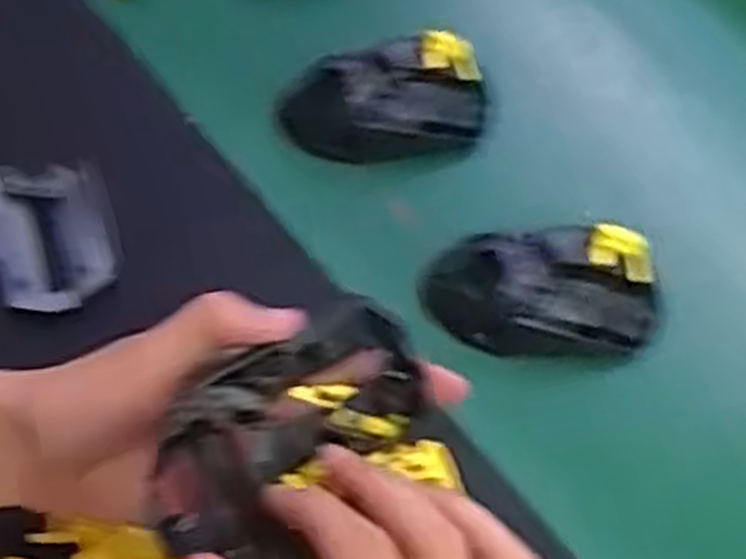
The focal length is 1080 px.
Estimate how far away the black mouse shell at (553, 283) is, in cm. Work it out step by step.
Edge pixels: (418, 291), (660, 292)
Actual span ≈ 12.1 cm
Span in the image = √((660 − 418)² + (292 − 291)²) = 242 px
Depth = focal length × actual span / span in the image = 1080 × 12.1 / 242 = 54.0 cm
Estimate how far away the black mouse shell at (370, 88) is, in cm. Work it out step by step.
Edge pixels: (283, 133), (484, 79)
Actual span ≈ 11.3 cm
Span in the image = √((484 − 283)² + (133 − 79)²) = 208 px
Depth = focal length × actual span / span in the image = 1080 × 11.3 / 208 = 58.7 cm
